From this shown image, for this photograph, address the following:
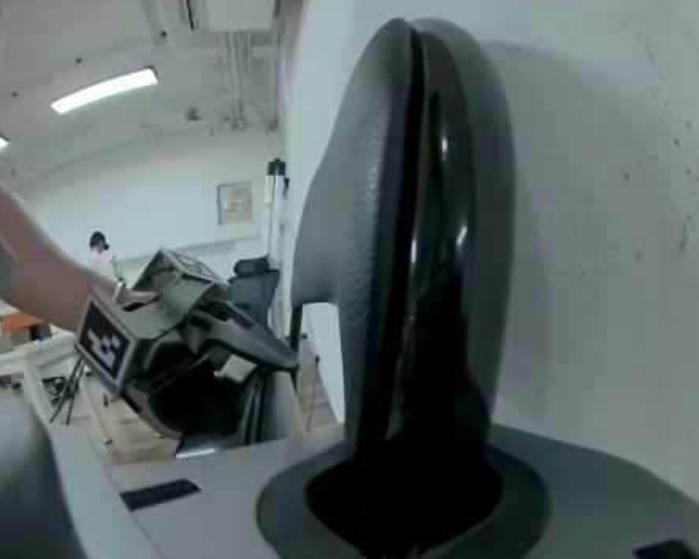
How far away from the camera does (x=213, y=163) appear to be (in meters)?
2.89

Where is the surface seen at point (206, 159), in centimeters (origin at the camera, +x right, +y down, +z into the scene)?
(-190.4, -153.4, 287.1)

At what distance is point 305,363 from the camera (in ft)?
7.19

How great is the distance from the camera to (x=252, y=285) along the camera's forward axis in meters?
1.86

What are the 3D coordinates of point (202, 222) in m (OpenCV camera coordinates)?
(-1.887, -0.714, 2.927)

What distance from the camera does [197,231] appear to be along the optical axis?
2924 millimetres

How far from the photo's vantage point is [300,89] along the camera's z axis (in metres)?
1.03

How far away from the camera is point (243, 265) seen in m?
1.94

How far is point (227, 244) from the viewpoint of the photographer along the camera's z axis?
119.40 inches

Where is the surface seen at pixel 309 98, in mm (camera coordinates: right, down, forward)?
(-161, -609, 728)

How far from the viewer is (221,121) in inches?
105.53

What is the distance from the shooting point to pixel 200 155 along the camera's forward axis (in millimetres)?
2851
